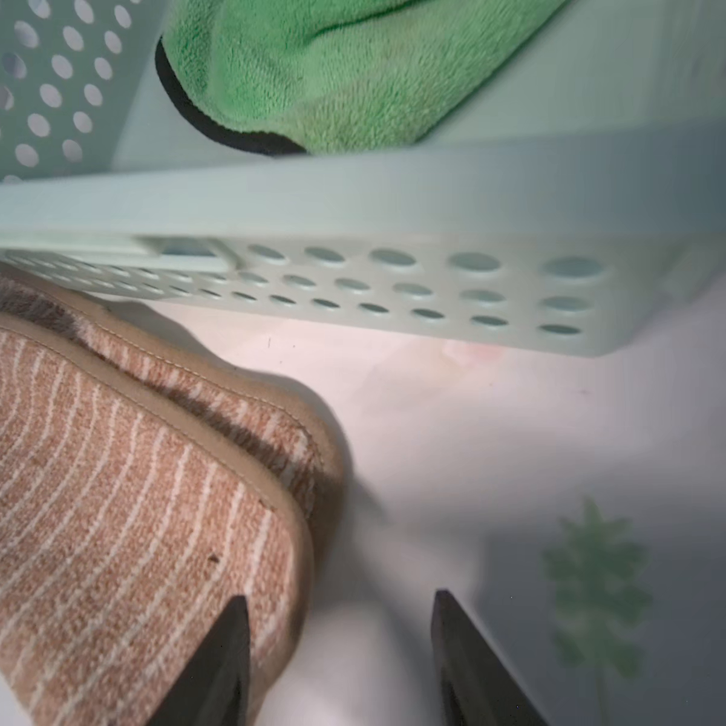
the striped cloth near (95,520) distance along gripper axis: 47 mm
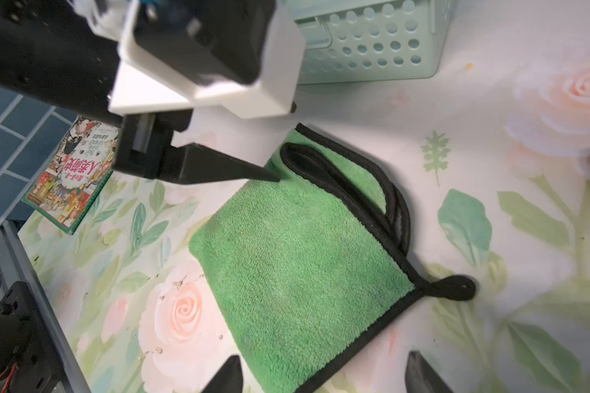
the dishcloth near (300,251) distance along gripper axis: 111 mm
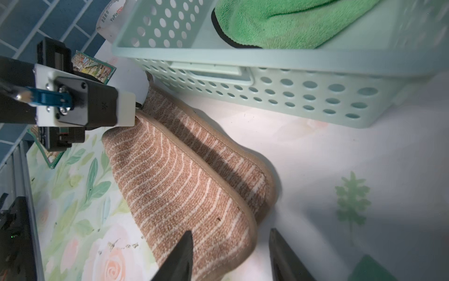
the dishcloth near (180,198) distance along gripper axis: 63 mm
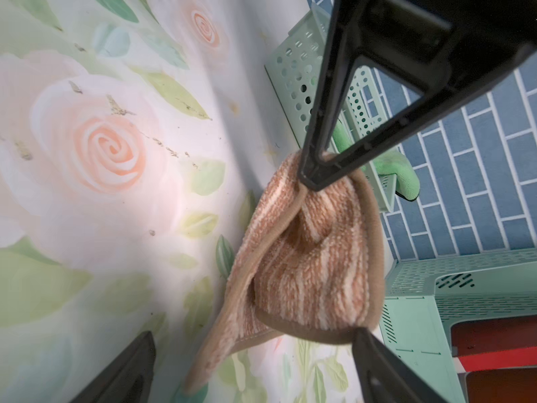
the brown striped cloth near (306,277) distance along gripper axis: 33 mm
